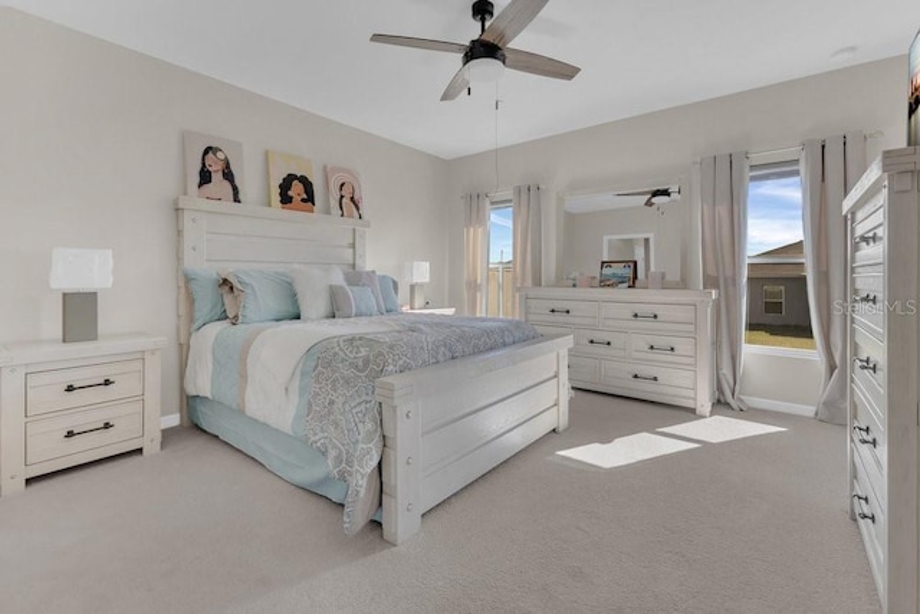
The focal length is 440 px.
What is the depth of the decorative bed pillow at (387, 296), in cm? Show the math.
Edges: (386, 274), (392, 313)
True size ~ 35.0 cm
Size in pixels = sqrt((392 - 386)**2 + (313 - 274)**2) = 39 px
Depth = focal length * true size / size in pixels = 440 * 35.0 / 39 = 394.9 cm
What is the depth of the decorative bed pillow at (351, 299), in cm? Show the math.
Edges: (331, 301), (376, 301)
True size ~ 34.1 cm
Size in pixels = 376 - 331 = 45 px
Depth = focal length * true size / size in pixels = 440 * 34.1 / 45 = 333.4 cm
